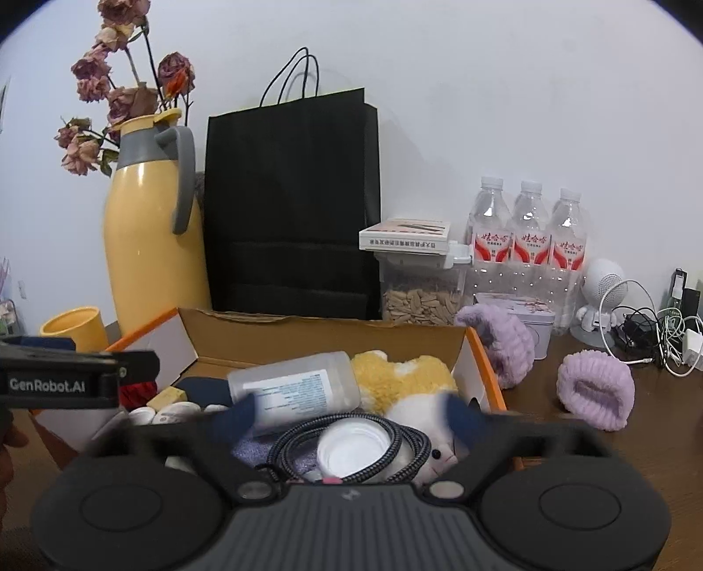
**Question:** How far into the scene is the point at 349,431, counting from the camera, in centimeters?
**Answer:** Around 18.0 cm

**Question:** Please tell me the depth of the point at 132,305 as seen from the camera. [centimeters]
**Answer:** Around 33.0 cm

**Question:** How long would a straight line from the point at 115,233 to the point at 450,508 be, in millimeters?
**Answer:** Around 414 mm

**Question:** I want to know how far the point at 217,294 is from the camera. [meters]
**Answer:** Around 0.482 m

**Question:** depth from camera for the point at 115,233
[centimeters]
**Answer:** Around 30.3 cm

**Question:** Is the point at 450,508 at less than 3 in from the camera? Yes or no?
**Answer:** Yes

